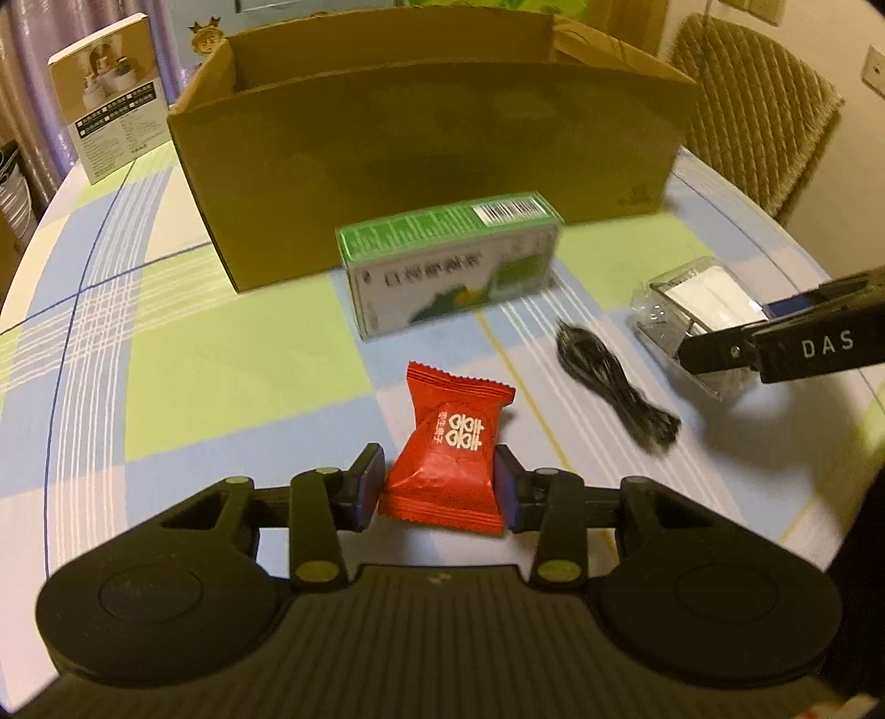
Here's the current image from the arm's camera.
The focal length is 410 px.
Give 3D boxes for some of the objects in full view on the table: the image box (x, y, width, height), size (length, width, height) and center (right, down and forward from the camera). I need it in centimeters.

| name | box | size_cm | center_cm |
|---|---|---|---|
| green and white box | [337, 193, 225, 145] | [11.1, 3.2, 5.5] | [0.5, -4.9, 21.7] |
| black cable bundle | [557, 320, 124, 130] | [8.4, 2.4, 1.5] | [8.6, 1.5, 19.9] |

